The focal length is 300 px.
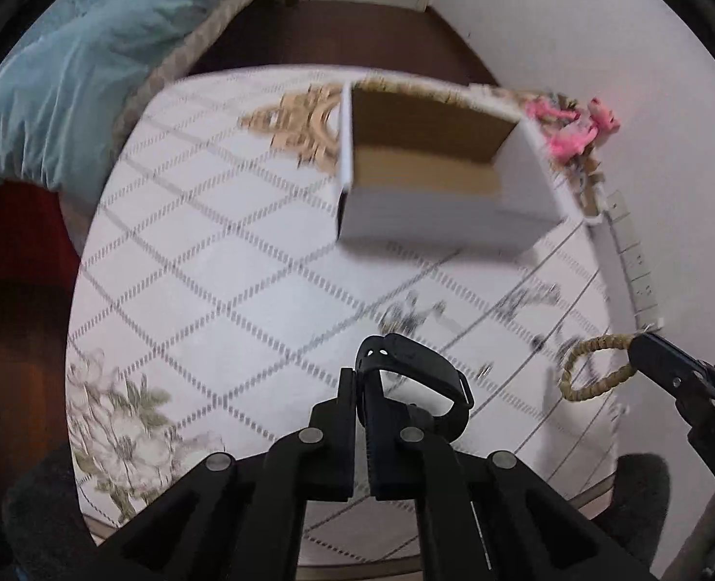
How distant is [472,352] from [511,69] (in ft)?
4.48

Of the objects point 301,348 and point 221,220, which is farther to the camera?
point 221,220

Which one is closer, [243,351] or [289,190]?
[243,351]

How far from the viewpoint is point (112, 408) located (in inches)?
6.98

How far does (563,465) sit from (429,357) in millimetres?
263

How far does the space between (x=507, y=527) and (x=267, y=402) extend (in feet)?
0.65

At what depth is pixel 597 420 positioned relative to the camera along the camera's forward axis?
0.24 meters

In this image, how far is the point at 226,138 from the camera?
277 mm

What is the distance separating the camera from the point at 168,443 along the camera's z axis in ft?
0.59

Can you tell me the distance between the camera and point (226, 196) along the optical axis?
0.26 meters

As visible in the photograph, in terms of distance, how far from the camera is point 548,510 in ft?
0.13

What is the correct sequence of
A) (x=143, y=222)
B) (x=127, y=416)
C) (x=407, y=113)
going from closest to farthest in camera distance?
(x=127, y=416) → (x=143, y=222) → (x=407, y=113)

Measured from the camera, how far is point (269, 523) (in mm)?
41

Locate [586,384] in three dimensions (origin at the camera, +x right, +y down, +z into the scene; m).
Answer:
(0.260, 0.104, 0.252)

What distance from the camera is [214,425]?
19.3cm

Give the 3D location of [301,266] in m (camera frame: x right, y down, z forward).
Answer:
(-0.046, -0.020, 0.244)

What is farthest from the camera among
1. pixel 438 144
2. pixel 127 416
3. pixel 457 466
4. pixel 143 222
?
pixel 438 144

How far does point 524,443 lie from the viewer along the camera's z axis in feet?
0.73

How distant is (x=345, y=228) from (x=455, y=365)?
0.491 ft

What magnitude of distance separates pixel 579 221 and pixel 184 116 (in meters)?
0.55

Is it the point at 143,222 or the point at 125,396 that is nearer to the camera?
the point at 125,396

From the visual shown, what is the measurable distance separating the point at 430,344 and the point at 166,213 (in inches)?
10.77

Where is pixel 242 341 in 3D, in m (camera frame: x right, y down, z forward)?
(-0.090, 0.039, 0.218)
